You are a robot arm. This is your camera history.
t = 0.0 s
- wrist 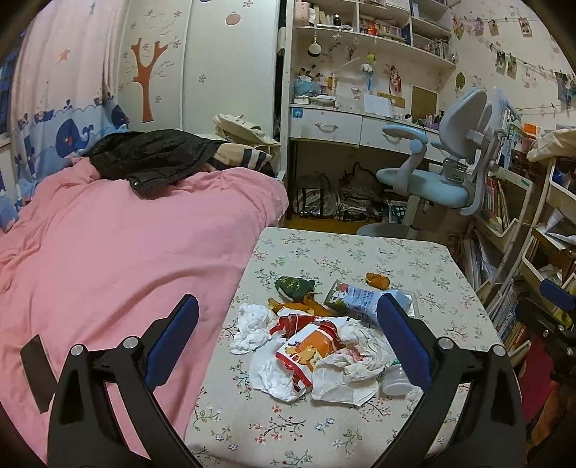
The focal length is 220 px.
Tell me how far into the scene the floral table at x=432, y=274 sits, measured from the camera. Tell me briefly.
It's about 42.1 centimeters away.

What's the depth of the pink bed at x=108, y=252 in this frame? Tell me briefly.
I'd say 30.5 centimeters.

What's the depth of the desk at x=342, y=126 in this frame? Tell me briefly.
The camera is 114.1 centimeters from the desk at x=342, y=126.

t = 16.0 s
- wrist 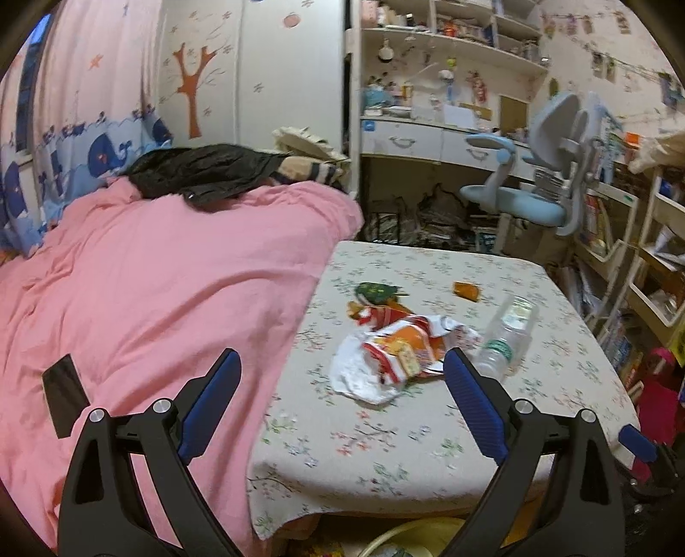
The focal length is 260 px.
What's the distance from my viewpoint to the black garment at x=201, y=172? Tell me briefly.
Approximately 77.7 centimeters.

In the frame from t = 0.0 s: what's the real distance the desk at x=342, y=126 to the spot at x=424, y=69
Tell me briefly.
115.5 centimeters or so.

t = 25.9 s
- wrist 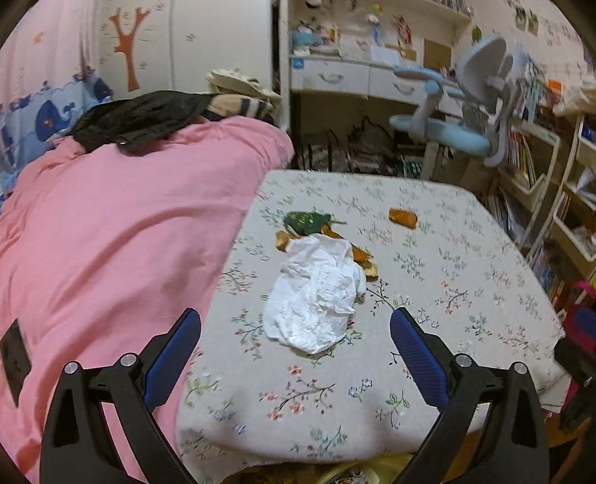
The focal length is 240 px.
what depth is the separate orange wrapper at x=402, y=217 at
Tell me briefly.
The depth is 35.5 centimeters.

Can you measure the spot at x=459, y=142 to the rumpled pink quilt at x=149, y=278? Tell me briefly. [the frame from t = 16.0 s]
approx 138.8 centimeters

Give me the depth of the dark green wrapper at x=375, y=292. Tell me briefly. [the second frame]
38.2 centimeters.

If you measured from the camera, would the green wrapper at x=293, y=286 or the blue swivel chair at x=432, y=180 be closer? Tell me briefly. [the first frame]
It's the green wrapper.

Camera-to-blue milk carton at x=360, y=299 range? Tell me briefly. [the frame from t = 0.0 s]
About 25.7 centimeters from the camera.

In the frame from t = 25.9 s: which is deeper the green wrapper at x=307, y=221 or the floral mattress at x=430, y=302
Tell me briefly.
I'd go with the green wrapper.

